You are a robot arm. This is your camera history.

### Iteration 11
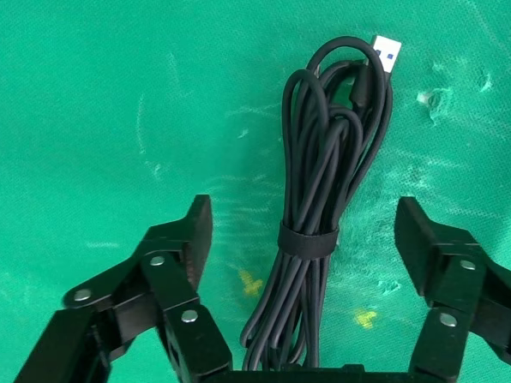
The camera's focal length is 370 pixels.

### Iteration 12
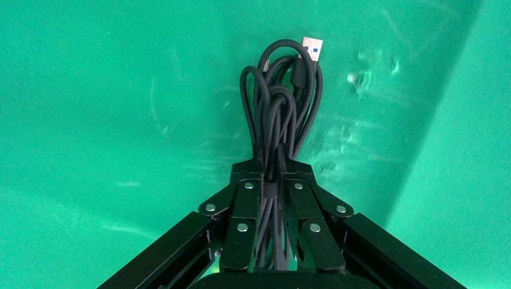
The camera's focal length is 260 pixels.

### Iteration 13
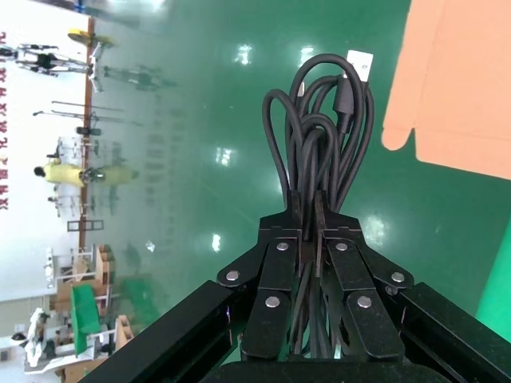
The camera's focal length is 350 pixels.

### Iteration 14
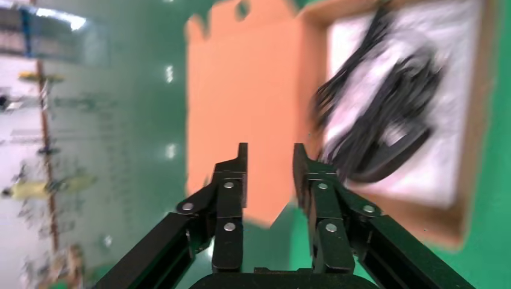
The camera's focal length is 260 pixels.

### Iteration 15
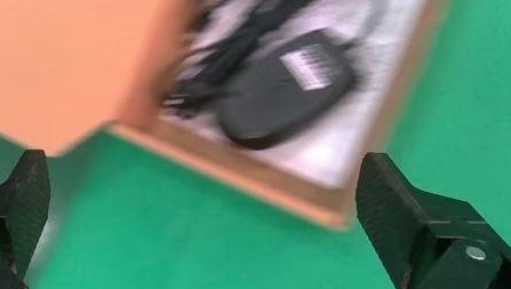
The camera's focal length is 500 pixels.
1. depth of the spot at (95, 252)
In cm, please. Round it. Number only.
39
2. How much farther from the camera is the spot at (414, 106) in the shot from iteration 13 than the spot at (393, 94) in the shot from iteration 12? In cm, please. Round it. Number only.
32
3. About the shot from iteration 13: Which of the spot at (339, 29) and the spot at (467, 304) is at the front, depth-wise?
spot at (467, 304)
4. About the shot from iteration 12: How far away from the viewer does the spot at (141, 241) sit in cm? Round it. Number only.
22
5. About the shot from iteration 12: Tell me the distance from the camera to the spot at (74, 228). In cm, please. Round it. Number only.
22
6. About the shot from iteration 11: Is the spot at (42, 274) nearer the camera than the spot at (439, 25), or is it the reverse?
spot at (439, 25)
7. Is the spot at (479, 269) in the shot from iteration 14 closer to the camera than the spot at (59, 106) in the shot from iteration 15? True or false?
true
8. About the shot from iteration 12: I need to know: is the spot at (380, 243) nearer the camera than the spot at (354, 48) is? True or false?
true
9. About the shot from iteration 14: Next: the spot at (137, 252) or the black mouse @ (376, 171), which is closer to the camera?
spot at (137, 252)
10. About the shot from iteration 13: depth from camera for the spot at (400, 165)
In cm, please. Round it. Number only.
57
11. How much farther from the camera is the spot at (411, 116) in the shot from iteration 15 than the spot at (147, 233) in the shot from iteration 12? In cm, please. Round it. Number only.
13
